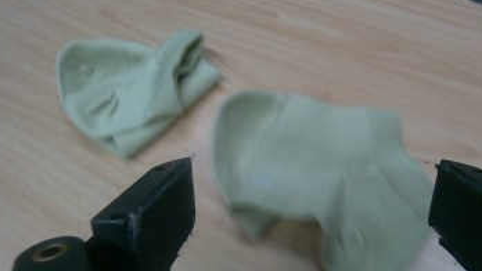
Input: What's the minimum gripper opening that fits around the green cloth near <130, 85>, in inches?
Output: Something like 3.5 inches.
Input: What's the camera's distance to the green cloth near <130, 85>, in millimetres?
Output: The depth is 197 millimetres.
